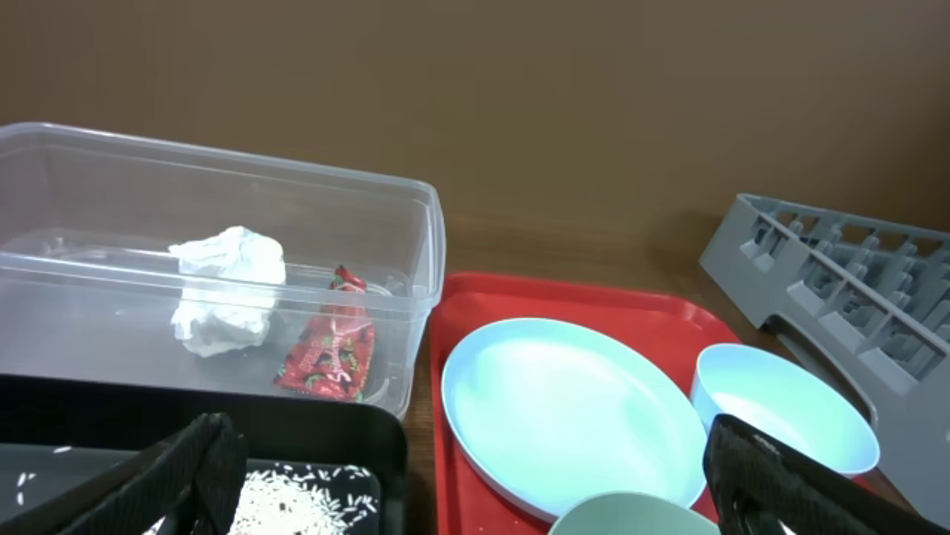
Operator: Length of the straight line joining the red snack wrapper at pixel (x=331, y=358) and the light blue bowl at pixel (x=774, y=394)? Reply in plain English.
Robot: Straight-line distance, the red snack wrapper at pixel (x=331, y=358) to the light blue bowl at pixel (x=774, y=394): 34.5 centimeters.
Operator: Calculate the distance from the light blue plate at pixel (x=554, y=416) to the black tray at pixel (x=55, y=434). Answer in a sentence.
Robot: The distance from the light blue plate at pixel (x=554, y=416) to the black tray at pixel (x=55, y=434) is 29.2 centimeters.
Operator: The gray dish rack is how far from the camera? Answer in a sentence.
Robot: The gray dish rack is at a depth of 42.0 centimeters.
